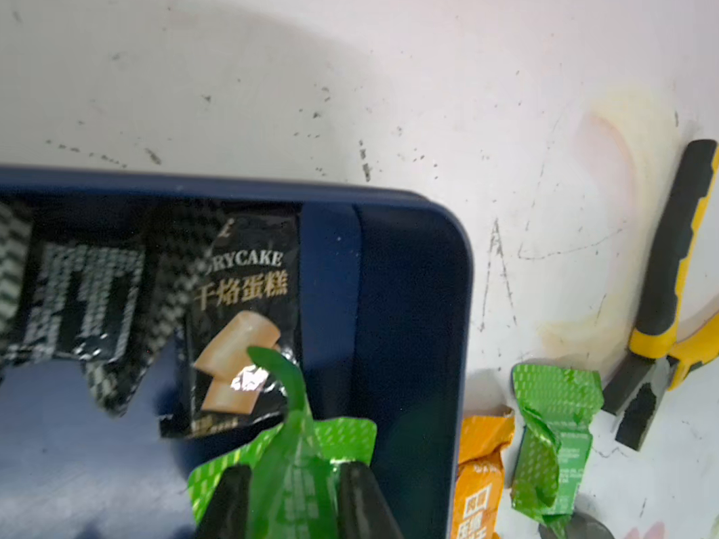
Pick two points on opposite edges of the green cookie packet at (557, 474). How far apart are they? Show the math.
Physical span: about 8.6 cm
Endpoints: (557, 534), (558, 367)
Span in the image = sqrt((558 - 557)^2 + (534 - 367)^2) = 167 px
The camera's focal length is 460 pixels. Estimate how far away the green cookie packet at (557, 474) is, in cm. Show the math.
Depth = focal length * physical span / span in the image = 460 * 8.6 / 167 = 23.7 cm
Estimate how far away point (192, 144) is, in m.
0.147
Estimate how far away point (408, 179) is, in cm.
18.8
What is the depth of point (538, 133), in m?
0.219
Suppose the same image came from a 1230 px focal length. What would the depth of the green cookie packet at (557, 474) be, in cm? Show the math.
Depth = focal length * physical span / span in the image = 1230 * 8.6 / 167 = 63.3 cm
